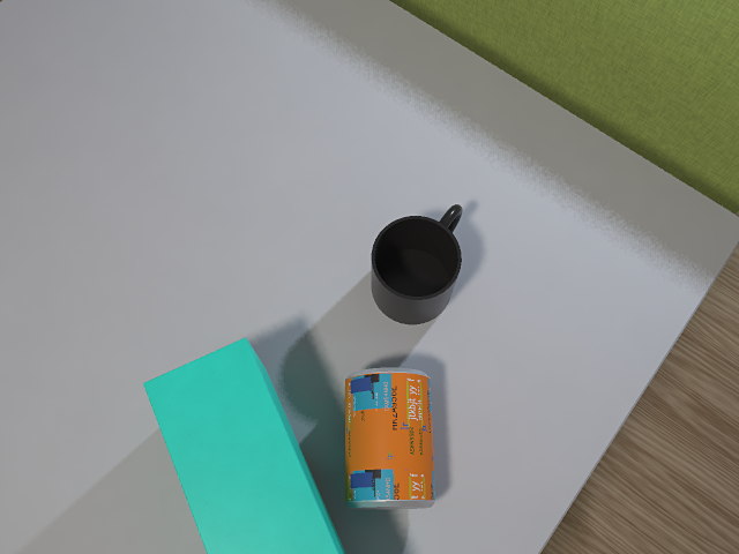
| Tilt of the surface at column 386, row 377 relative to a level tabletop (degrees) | 4 deg |
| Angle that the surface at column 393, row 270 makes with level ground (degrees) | 0 deg |
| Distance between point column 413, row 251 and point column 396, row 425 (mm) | 191 millimetres |
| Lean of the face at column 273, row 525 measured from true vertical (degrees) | 90 deg |
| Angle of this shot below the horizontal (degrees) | 71 deg |
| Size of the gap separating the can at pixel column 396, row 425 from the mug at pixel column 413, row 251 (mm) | 56 millimetres |
